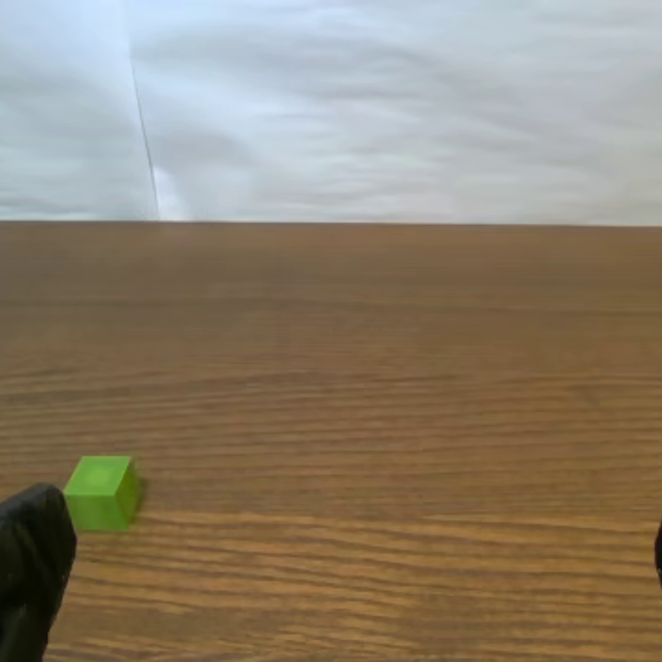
Should you shift left or right to be lined up with the small green cube?
Left
Along the gripper's pointing direction, how far is the fingertip plane from the small green cube? I need it in mm.
About 144 mm
